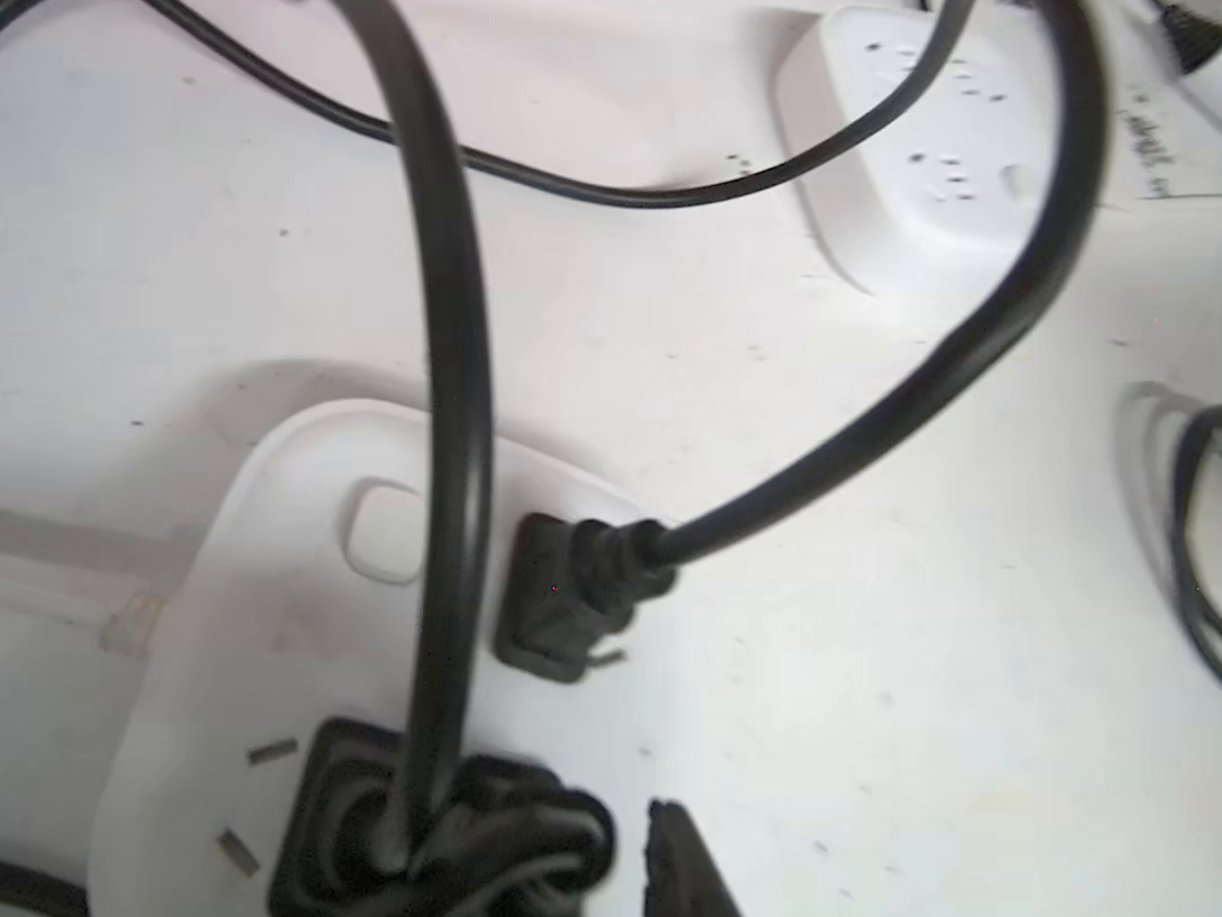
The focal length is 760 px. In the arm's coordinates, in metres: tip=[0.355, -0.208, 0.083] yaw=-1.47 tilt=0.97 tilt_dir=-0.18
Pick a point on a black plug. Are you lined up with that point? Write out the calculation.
Black plug: at (578, 574)
Spot straight below the gripper: (562, 839)
Gap right in the picture ≈ 0.009 m
Gap up in the picture ≈ 0.035 m
Picture right, in the arm's axes = (cos(yaw), sin(yaw)) = (cos(-1.47), sin(-1.47)) = (0.101, -0.995)
Picture up, in the arm's axes = (-sin(yaw), cos(yaw)) = (0.995, 0.101)
Move = gap right * picture right + gap up * picture up = 0.009 * (0.101, -0.995) + 0.035 * (0.995, 0.101) = (0.036, -0.005) m
Target = tip + move = (0.355, -0.208) + (0.036, -0.005) = (0.391, -0.213) m
Distance to move = sqrt(0.036^2 + (-0.005)^2) = 0.036 m
Lined up (within 0.02 m)? 0.036 >= 0.02, so no
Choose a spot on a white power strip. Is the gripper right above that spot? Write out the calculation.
White power strip: at (921, 209)
Spot straight below the gripper: (562, 839)
Gap right in the picture ≈ 0.129 m
Gap up in the picture ≈ 0.156 m
Picture right, in the arm's axes = (cos(yaw), sin(yaw)) = (cos(-1.47), sin(-1.47)) = (0.101, -0.995)
Picture up, in the arm's axes = (-sin(yaw), cos(yaw)) = (0.995, 0.101)
Move = gap right * picture right + gap up * picture up = 0.129 * (0.101, -0.995) + 0.156 * (0.995, 0.101) = (0.168, -0.113) m
Target = tip + move = (0.355, -0.208) + (0.168, -0.113) = (0.523, -0.321) m
Distance to move = sqrt(0.168^2 + (-0.113)^2) = 0.202 m
Lined up (within 0.02 m)? 0.202 >= 0.02, so no
